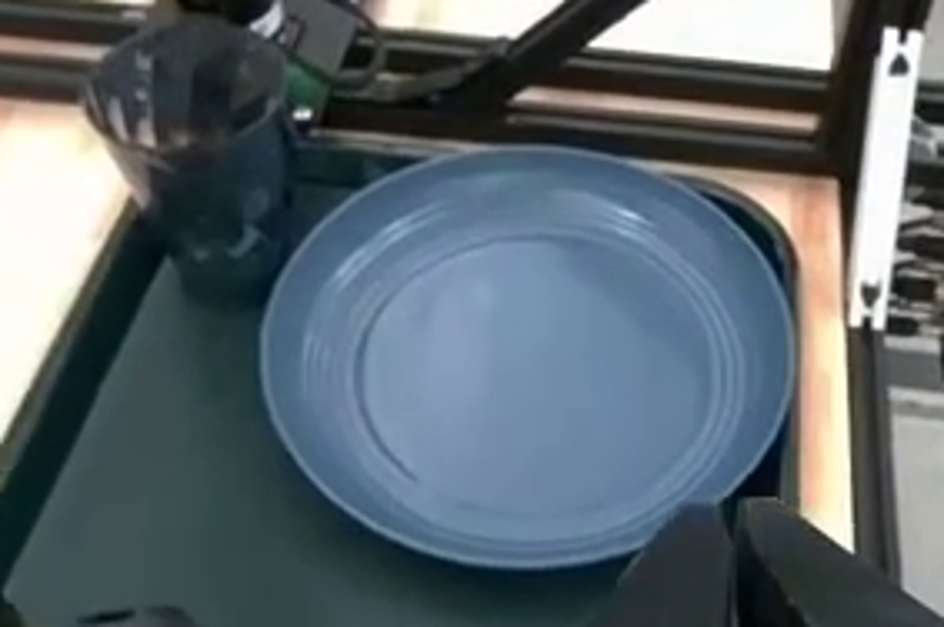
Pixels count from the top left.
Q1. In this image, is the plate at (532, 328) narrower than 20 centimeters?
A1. No

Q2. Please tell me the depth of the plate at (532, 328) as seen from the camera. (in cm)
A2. Around 55.9 centimeters

